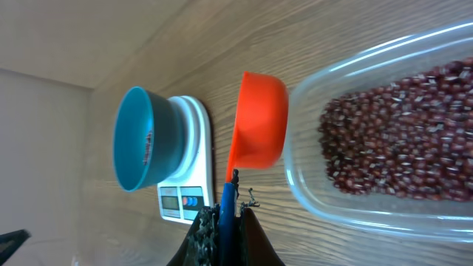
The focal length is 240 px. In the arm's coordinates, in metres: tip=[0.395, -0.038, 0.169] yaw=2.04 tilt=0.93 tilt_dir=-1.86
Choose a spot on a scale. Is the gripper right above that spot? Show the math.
Scale: pixel (185, 189)
Going straight down, the gripper lands at: (361, 193)
Offset right in the image ≈ -0.279 m
Offset up in the image ≈ -0.015 m
Image right, in the arm's axes = (cos(yaw), sin(yaw)) = (cos(2.04), sin(2.04)) = (-0.452, 0.892)
Image up, in the arm's axes = (-sin(yaw), cos(yaw)) = (-0.892, -0.452)
Move = offset right × image right + offset up × image up = -0.279 × (-0.452, 0.892) + (-0.015) × (-0.892, -0.452) = (0.139, -0.242) m
New position = tip + move = (0.395, -0.038) + (0.139, -0.242) = (0.534, -0.280) m
Distance to move = √(0.139² + (-0.242)²) = 0.279 m
Lined up (within 0.02 m)? 0.279 ≥ 0.02, so no
